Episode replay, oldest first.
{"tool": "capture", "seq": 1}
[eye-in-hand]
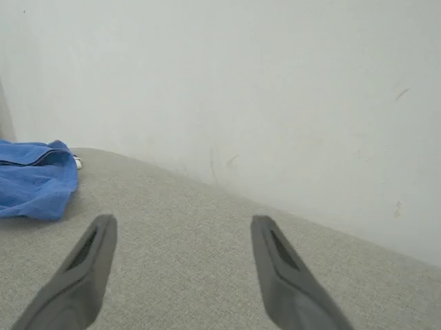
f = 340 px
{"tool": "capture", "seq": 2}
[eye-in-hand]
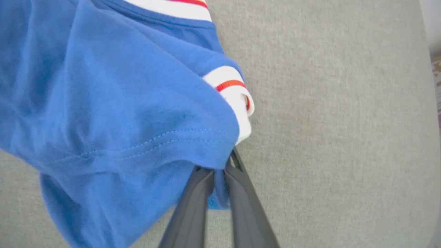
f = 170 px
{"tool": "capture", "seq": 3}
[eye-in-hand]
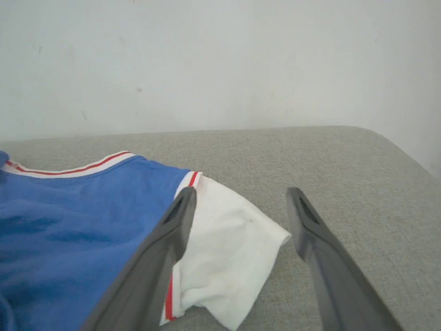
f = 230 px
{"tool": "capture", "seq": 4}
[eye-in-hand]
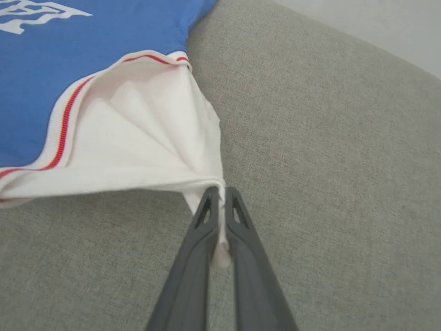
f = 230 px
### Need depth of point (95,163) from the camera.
13.2 cm.

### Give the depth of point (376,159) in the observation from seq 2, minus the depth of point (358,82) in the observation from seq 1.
-21.0 cm.

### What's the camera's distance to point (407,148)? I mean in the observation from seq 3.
57.5 cm.

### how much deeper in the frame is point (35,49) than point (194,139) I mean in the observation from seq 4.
2.7 cm.

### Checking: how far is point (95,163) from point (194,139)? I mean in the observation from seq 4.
5.9 cm.

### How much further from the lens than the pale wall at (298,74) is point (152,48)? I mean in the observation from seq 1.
12.2 cm.

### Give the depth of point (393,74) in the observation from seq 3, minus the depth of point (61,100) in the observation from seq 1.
-31.4 cm.

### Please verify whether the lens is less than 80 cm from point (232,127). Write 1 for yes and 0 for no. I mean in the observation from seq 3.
1

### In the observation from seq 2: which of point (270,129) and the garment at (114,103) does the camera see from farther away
Point (270,129).

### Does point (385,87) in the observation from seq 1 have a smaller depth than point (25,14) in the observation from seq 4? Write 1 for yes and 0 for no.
0

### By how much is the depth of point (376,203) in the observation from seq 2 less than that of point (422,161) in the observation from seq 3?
43.8 cm.

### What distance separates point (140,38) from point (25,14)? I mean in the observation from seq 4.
9.6 cm.

